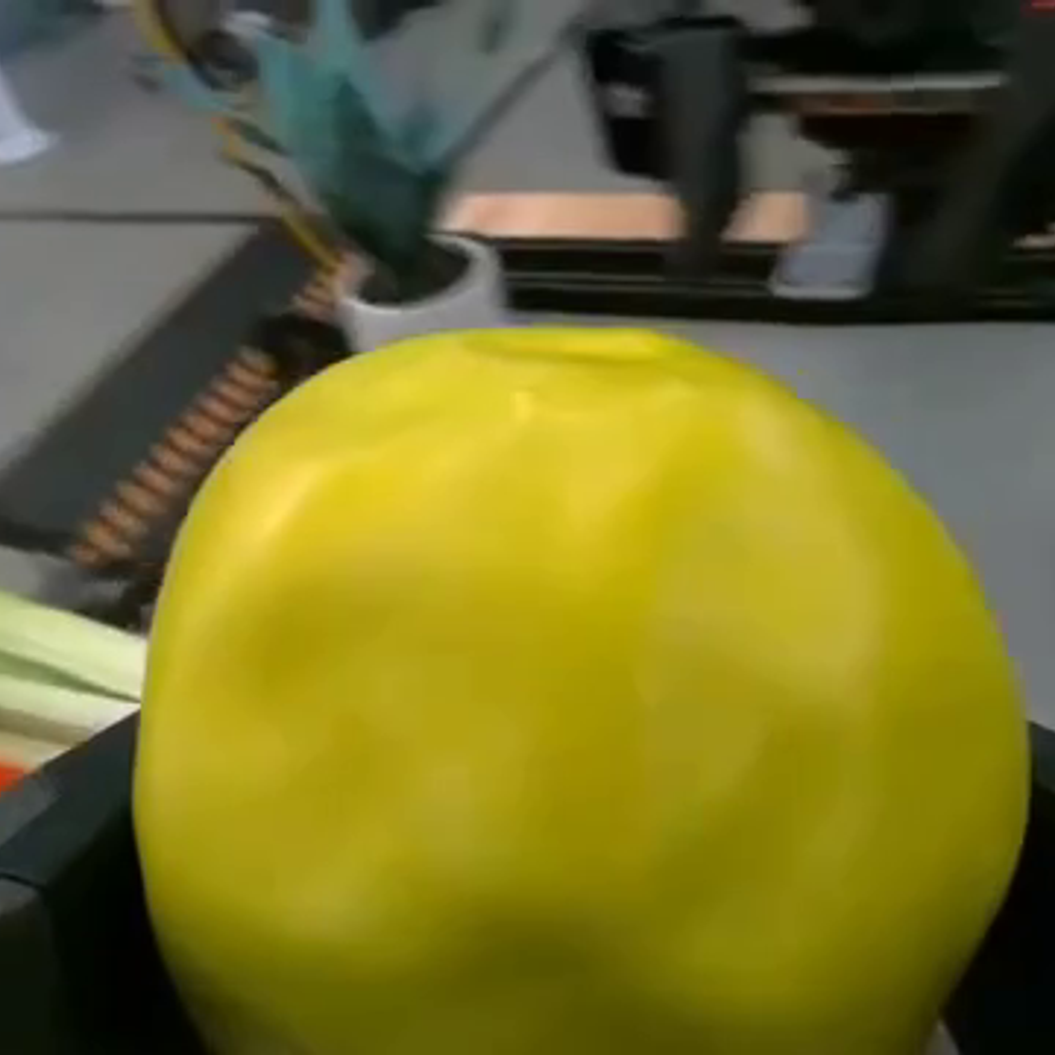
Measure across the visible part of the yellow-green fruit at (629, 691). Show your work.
Physical size ~ 6.3 cm
Edges: (147, 691), (1015, 691)
Apparent size = 1015 - 147 = 868 px
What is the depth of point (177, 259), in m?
3.06
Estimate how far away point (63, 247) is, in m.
3.34
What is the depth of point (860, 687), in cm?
6.2
